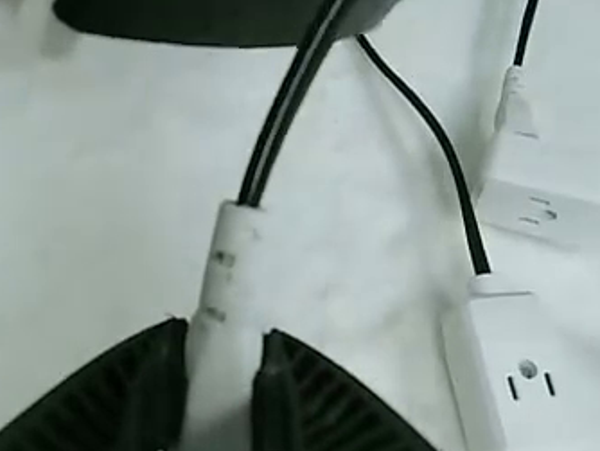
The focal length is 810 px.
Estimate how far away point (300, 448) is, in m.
0.108
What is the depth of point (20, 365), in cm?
23.9
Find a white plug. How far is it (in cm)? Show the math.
Location: (520, 394)
Edge pixels: (456, 404), (561, 342)
Size in pixels = √((561 - 456)² + (404 - 342)²) = 122 px
True size ≈ 3.7 cm
Distance = focal length · true size / size in pixels = 810 · 3.7 / 122 = 24.6 cm
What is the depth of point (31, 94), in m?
0.289
